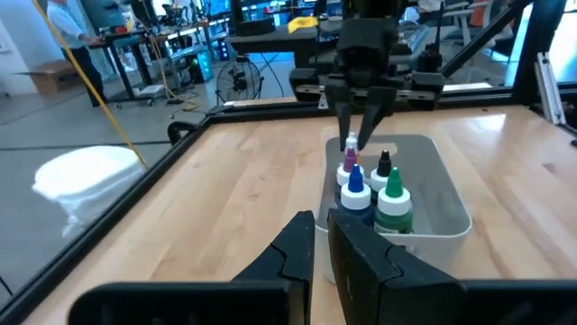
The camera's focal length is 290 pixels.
1. Who's closer to the camera, the spot at (x=105, y=175) or the spot at (x=68, y=125)?
A. the spot at (x=105, y=175)
B. the spot at (x=68, y=125)
A
2. How far is the spot at (x=183, y=94) from me, looking through this camera?
A. 4.14 m
B. 8.23 m
A
3. Find the depth of the spot at (x=56, y=93).
A. 10.40 m
B. 5.18 m
B
4. Check which of the spot at (x=335, y=166) and the spot at (x=160, y=43) is farther from the camera.
A. the spot at (x=160, y=43)
B. the spot at (x=335, y=166)
A
5. What's the distance from my viewpoint to the spot at (x=189, y=217)?
A. 0.43 m
B. 0.69 m
A
